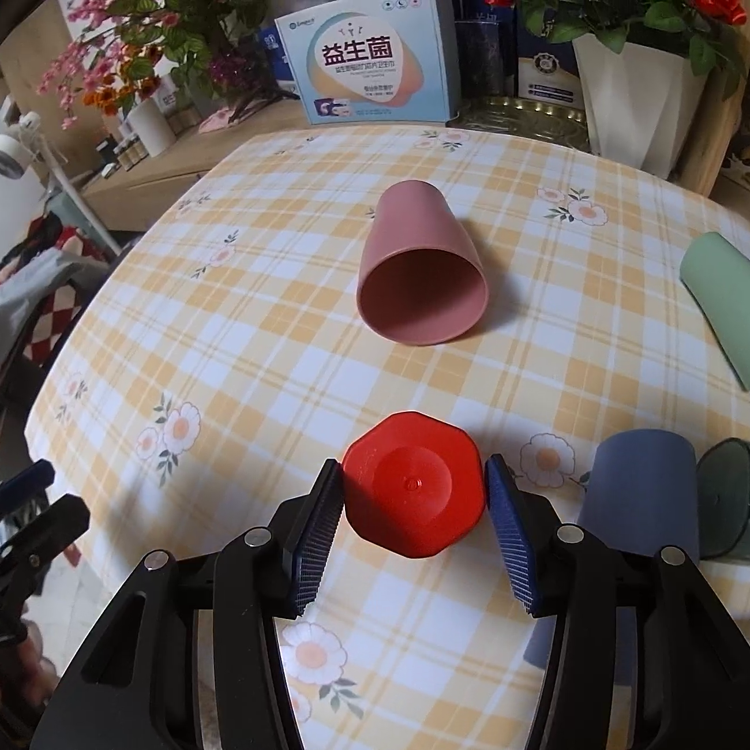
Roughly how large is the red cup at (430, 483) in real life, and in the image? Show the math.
Real span ≈ 4.4 cm
Endpoints: (345, 489), (482, 480)
Span in the image = √((482 − 345)² + (489 − 480)²) = 137 px
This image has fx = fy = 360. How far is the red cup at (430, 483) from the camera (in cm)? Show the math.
Distance from the camera = focal length × real span ÷ span in the image = 360 × 4.4 ÷ 137 = 11.6 cm
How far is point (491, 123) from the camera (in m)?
0.418
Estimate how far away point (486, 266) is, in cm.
24.4
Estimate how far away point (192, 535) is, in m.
0.179
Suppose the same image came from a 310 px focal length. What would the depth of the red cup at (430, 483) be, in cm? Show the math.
Distance from the camera = focal length × real span ÷ span in the image = 310 × 4.4 ÷ 137 = 10.0 cm
